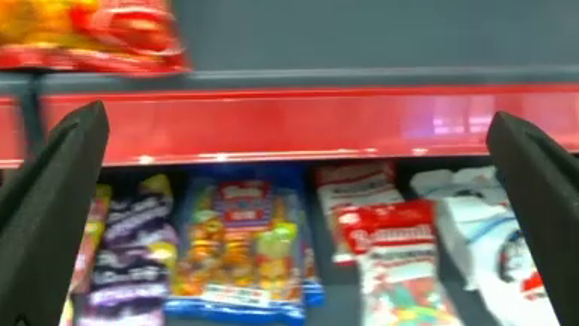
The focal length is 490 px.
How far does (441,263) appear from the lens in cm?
64.8

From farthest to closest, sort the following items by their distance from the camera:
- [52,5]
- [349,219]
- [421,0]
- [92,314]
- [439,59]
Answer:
[349,219] > [92,314] > [421,0] > [439,59] > [52,5]

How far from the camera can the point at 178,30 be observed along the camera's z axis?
0.301 metres

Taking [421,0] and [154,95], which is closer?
[154,95]

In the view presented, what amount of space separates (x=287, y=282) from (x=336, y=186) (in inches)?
6.86

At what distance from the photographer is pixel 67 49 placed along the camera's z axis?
0.259 m

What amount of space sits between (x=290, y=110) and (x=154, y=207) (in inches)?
17.83

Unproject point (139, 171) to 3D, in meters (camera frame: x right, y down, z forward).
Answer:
(-0.218, 0.012, 0.712)

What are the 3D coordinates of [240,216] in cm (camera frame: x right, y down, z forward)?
(-6.4, 6.9, 64.3)

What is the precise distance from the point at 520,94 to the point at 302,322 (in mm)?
383

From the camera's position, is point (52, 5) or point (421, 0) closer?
point (52, 5)

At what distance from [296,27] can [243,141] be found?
0.084m

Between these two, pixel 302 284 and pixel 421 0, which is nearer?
pixel 421 0

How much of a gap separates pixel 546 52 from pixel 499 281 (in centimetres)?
38.9

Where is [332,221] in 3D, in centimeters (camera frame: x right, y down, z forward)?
(5.7, 7.8, 67.3)

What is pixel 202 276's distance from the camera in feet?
1.920

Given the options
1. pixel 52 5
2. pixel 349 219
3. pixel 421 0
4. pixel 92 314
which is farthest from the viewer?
pixel 349 219

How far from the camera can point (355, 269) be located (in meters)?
0.643

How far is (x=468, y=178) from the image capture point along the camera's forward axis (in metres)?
0.728

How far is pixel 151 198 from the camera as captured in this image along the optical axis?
0.684 metres

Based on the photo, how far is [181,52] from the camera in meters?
0.266

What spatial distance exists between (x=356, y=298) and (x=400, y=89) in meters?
0.402

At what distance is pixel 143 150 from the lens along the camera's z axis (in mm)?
270
